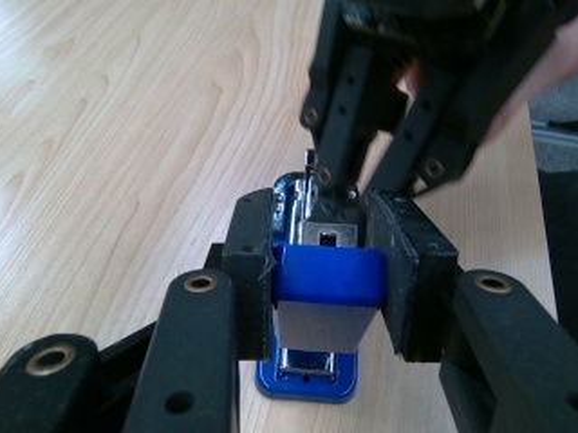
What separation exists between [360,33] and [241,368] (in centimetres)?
15.9

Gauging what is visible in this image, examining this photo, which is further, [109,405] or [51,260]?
[51,260]

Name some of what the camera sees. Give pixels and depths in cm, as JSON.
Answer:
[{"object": "blue stapler", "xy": [324, 278], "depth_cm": 7.6}]

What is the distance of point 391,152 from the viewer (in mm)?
127

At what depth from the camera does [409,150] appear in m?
0.122

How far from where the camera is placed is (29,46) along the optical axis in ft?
1.184

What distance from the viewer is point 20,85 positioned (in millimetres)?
327

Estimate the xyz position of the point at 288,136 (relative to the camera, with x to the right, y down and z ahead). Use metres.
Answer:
(-0.001, -0.060, 0.292)

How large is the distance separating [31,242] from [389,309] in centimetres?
23.9

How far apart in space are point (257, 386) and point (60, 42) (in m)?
0.365

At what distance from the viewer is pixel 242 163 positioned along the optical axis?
276 millimetres

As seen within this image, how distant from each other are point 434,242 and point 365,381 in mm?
143

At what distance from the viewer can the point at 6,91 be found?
32.3 centimetres

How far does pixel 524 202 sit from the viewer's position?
0.258m

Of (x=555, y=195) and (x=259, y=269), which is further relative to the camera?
(x=555, y=195)

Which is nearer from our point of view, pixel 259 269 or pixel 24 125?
pixel 259 269

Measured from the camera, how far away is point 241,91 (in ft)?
1.059

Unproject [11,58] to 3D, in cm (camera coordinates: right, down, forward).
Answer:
(-25.3, -14.4, 35.0)
